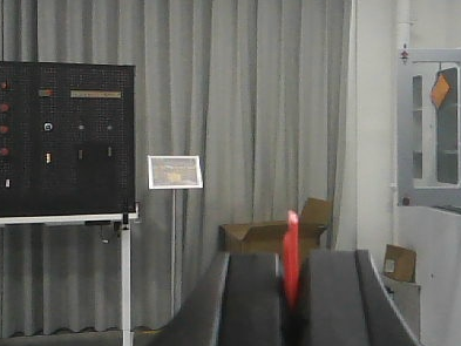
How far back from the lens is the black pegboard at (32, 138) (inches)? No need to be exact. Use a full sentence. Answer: The z-distance from the camera to the black pegboard at (32, 138) is 113 in.
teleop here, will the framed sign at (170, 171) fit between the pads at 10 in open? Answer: Yes.
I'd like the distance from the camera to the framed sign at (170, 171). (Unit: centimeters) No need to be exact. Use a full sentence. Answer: The depth of the framed sign at (170, 171) is 324 cm.
